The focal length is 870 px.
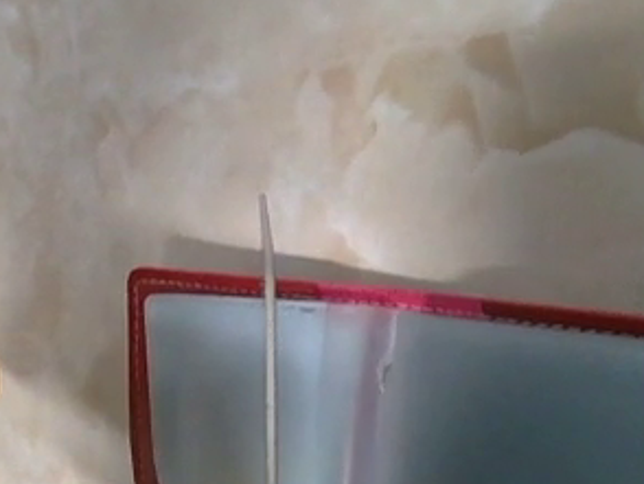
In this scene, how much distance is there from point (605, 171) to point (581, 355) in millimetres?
32

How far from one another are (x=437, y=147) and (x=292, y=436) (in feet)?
0.196

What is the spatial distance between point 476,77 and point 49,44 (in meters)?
0.171

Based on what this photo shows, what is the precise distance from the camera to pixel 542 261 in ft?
0.467

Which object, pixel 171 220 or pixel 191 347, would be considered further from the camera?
pixel 171 220

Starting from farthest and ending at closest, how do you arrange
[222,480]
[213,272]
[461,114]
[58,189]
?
[58,189] > [213,272] > [222,480] > [461,114]

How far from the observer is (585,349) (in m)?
0.119

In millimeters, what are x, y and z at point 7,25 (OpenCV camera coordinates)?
(-109, -74, 303)

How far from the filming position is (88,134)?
255mm

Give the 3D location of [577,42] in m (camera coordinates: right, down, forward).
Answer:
(0.040, -0.031, 0.143)

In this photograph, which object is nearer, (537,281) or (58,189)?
(537,281)

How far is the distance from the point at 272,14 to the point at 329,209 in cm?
5.0

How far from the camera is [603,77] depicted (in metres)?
0.139

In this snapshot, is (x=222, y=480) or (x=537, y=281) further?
(x=222, y=480)

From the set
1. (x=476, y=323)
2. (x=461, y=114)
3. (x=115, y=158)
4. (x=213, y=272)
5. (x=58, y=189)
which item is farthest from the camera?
(x=58, y=189)

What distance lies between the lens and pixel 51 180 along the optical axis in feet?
0.887

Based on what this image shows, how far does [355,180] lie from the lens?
17.5 cm

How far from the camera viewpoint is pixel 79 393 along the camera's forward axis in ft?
0.804

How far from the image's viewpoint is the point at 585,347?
0.119 metres

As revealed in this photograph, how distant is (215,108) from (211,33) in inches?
0.73

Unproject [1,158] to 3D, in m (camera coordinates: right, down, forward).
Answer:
(-0.111, -0.029, 0.299)

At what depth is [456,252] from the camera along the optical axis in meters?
0.155
